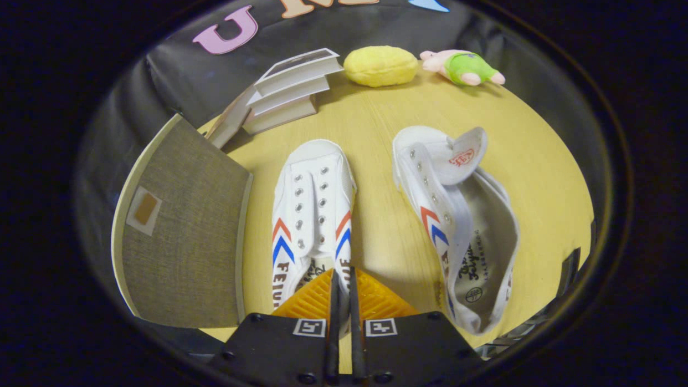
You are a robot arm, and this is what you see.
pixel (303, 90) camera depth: 0.29 metres
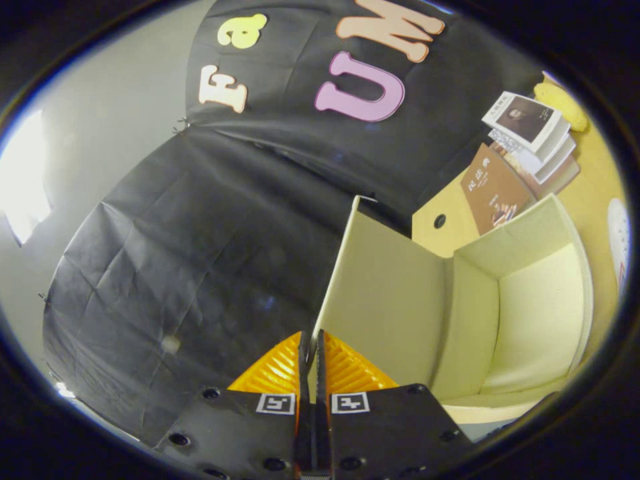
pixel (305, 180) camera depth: 1.00 metres
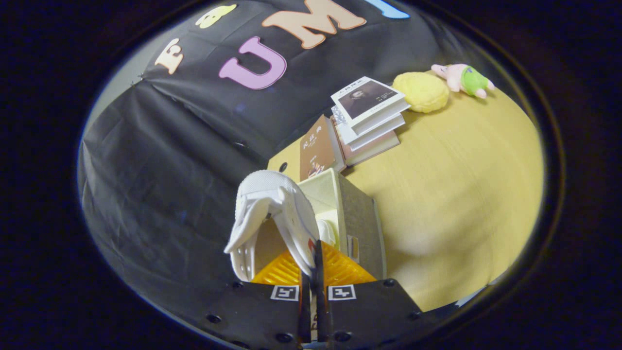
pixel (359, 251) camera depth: 0.19 metres
